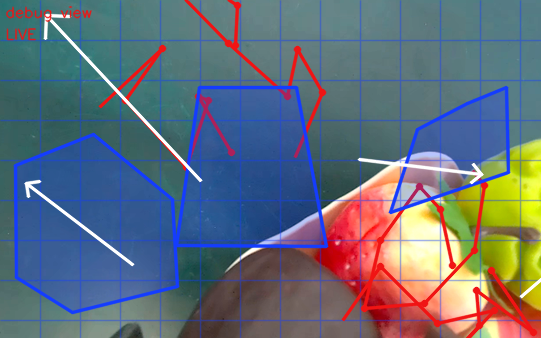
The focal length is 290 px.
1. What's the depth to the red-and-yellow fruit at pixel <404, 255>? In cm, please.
Approximately 9.4 cm
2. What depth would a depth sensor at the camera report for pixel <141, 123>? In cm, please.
Approximately 17.3 cm
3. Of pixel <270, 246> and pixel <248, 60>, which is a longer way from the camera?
Pixel <248, 60>
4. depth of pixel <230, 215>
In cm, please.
Approximately 18.0 cm
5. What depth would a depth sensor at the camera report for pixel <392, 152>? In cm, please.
Approximately 20.0 cm
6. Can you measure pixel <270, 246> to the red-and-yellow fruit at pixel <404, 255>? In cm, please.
Approximately 4.4 cm
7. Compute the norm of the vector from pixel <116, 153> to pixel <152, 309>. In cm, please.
Approximately 8.6 cm
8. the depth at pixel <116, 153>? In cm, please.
Approximately 17.0 cm
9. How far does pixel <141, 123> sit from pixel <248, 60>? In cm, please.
Approximately 7.3 cm
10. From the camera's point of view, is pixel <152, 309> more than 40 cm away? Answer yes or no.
No
